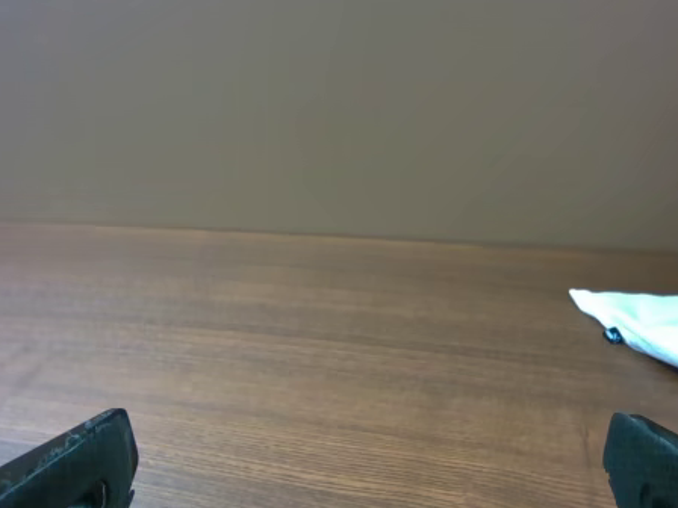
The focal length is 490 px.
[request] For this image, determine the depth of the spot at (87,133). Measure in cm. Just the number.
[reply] 69.1
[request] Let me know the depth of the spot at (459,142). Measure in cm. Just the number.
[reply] 56.1
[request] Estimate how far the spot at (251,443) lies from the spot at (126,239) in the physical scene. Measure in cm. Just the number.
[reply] 45.0
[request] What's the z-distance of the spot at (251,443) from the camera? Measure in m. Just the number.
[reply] 0.342
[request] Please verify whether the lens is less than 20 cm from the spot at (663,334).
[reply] no
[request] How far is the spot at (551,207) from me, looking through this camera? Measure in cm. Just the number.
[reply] 56.5
